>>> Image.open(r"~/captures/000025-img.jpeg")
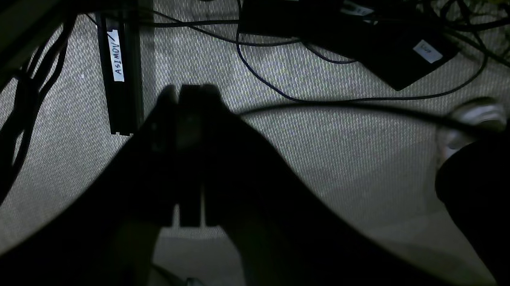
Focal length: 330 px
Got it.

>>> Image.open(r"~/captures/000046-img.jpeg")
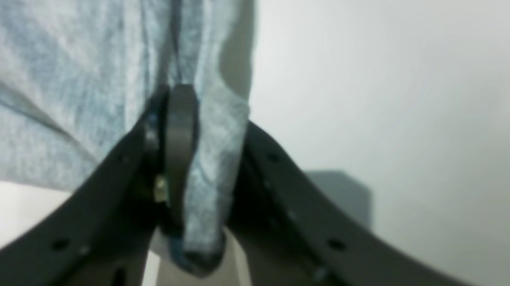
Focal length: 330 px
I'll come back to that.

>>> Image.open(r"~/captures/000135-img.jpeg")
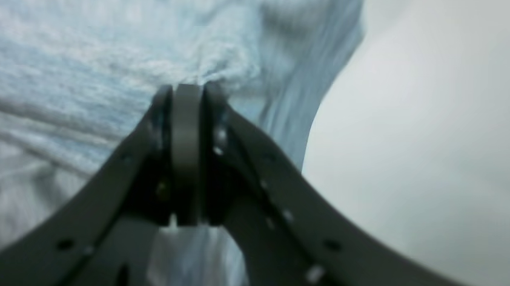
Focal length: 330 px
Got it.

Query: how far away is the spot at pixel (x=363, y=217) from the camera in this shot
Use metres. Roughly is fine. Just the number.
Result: 0.22
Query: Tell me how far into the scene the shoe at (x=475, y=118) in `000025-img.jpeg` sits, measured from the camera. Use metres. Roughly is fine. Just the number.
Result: 0.73
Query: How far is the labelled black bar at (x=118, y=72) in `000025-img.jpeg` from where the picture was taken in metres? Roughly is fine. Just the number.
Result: 0.58
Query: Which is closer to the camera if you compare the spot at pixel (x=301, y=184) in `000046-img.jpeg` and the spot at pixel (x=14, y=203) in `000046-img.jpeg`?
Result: spot at pixel (x=301, y=184) in `000046-img.jpeg`
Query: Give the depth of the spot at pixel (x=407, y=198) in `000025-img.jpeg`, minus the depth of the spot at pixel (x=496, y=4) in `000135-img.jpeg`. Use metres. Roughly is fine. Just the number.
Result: 0.67
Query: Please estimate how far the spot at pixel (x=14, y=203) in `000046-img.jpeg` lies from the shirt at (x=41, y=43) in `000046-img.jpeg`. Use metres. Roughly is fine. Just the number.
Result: 0.07
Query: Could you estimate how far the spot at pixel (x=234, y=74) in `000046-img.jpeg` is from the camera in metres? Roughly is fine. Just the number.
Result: 0.12
